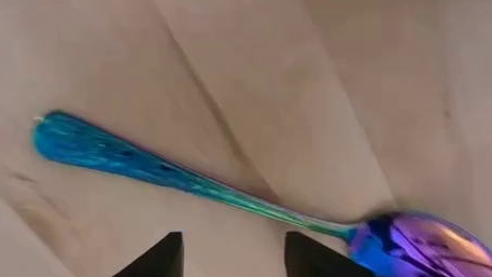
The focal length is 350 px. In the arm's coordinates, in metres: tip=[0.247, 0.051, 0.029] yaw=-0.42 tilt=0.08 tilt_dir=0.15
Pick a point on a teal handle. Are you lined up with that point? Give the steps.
Teal handle: at (220, 191)
Where the gripper would land: (226, 200)
Gap right in the picture ≈ -0.003 m
Gap up in the picture ≈ 0.003 m
Picture right, in the arm's axes = (cos(yaw), sin(yaw)) = (cos(-0.42), sin(-0.42)) = (0.913, -0.408)
Picture up, in the arm's axes = (-sin(yaw), cos(yaw)) = (0.408, 0.913)
Move = gap right × picture right + gap up × picture up = -0.003 × (0.913, -0.408) + 0.003 × (0.408, 0.913) = (-0.002, 0.004) m
Target = tip + move = (0.247, 0.051) + (-0.002, 0.004) = (0.245, 0.055) m
Length of the move = √((-0.002)² + 0.004²) = 0.004 m
Lined up (within 0.02 m)? 0.004 < 0.02, so yes
